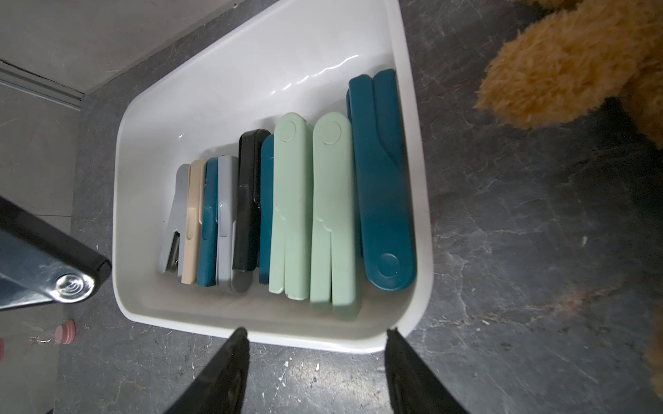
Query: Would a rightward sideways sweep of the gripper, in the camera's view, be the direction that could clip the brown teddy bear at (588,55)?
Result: Yes
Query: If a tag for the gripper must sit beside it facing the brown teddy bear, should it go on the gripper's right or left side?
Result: Right
